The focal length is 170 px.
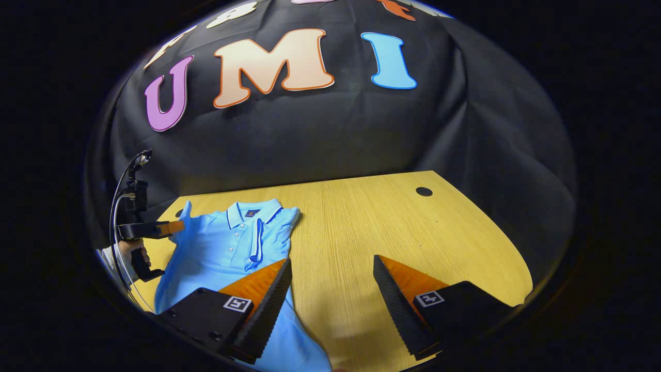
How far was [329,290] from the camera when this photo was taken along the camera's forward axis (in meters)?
0.209

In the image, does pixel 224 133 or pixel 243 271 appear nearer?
pixel 243 271

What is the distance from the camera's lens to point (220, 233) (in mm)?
329

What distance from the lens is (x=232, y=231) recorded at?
0.336m

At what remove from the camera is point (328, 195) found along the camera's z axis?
0.457 m

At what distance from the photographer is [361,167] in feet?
1.769

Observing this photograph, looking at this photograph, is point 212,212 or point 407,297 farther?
point 212,212

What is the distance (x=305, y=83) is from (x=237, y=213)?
1.470 ft

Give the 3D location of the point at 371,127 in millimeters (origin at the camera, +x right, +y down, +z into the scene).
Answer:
(125, -219, 465)

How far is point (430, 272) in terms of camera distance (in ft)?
0.683

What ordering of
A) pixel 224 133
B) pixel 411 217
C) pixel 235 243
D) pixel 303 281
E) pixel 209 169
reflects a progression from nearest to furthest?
pixel 303 281, pixel 235 243, pixel 411 217, pixel 224 133, pixel 209 169

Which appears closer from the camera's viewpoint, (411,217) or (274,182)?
(411,217)

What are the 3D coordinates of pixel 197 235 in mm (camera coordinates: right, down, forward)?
(-356, 136, 313)

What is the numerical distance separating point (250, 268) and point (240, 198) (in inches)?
12.23

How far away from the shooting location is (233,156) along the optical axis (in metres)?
0.444

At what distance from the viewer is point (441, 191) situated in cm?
41.7

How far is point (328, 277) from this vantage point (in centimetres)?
23.2

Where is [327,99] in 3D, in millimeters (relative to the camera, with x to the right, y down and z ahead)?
(-11, -290, 401)

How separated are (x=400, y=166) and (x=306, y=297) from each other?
0.550 metres

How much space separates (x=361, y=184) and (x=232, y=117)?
0.456m

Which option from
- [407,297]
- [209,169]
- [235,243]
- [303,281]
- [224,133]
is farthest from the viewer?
[209,169]

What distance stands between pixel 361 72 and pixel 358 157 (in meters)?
0.314

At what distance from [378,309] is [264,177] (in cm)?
50.5
